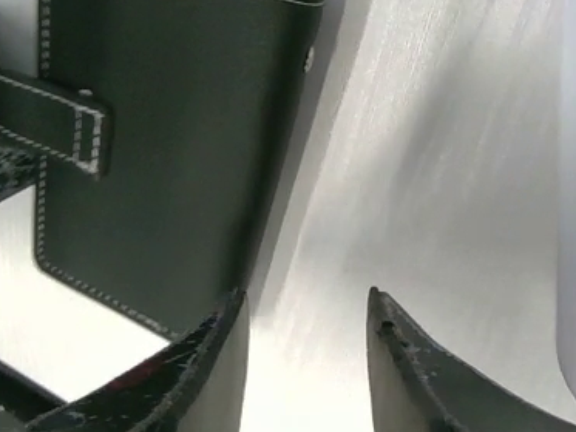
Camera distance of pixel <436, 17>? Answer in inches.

Looks like 5.3 in.

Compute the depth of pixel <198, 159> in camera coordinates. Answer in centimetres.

Pixel <198, 159> sits about 15.4 cm away.

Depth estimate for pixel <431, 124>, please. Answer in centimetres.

Around 14.2 cm.

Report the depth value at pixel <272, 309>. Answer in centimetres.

About 18.2 cm from the camera.

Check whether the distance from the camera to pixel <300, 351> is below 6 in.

no

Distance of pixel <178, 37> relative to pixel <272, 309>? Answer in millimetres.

~82 mm

